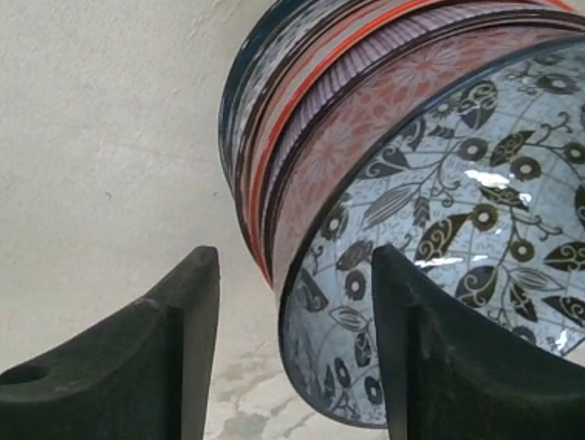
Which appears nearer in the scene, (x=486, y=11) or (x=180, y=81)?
(x=486, y=11)

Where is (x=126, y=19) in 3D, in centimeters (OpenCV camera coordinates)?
(-6.4, -7.7, 23.1)

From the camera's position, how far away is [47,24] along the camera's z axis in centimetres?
22.6

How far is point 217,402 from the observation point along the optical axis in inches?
13.52

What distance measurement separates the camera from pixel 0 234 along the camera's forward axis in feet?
0.877

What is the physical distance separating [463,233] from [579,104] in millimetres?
55

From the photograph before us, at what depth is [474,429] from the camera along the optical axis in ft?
0.209

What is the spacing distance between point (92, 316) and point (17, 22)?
14.2 centimetres

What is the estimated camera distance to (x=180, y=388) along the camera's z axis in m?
0.101

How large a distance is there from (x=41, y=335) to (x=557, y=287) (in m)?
0.235

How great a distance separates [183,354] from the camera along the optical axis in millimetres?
103

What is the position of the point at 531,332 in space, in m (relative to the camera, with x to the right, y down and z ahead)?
(0.075, 0.035, 0.190)

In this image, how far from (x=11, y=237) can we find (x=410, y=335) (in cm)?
22.2

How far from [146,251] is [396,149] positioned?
5.98 inches

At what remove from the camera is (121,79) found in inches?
9.55

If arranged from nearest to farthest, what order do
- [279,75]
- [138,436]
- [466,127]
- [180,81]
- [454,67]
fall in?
[138,436], [454,67], [279,75], [466,127], [180,81]

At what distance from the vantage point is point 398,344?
109 mm

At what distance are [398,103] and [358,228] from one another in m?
0.068

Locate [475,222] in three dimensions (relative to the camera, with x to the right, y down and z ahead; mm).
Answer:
(60, 1, 197)

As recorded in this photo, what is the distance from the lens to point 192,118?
257 millimetres

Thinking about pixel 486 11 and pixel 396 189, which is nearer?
pixel 486 11

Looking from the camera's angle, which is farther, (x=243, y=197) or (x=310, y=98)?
(x=243, y=197)

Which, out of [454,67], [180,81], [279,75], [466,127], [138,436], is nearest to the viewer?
[138,436]
